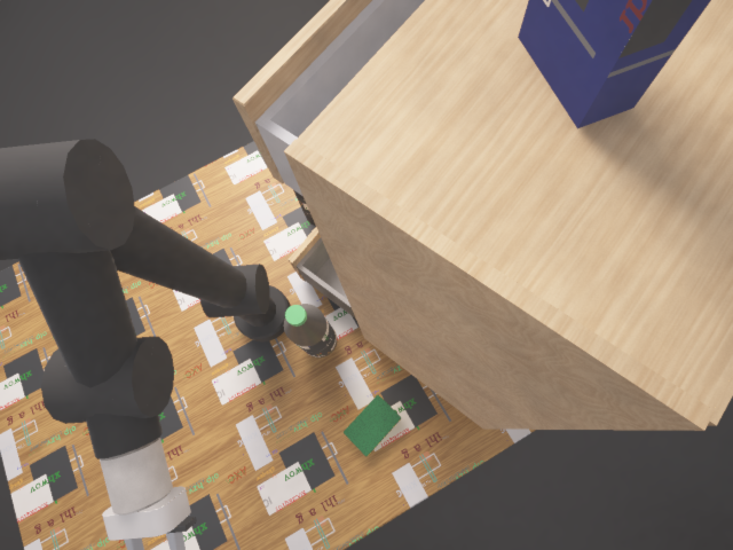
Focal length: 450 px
The z-distance from the camera to the sponge at (372, 425) is 774mm.
When the bottle at (309, 330) and the spot at (665, 166) are compared by camera distance, the farther is the bottle at (309, 330).
The spot at (501, 60) appears at a camera distance of 287mm.
Of the spot at (320, 251) and the spot at (253, 181), the more distant from the viewpoint is the spot at (253, 181).
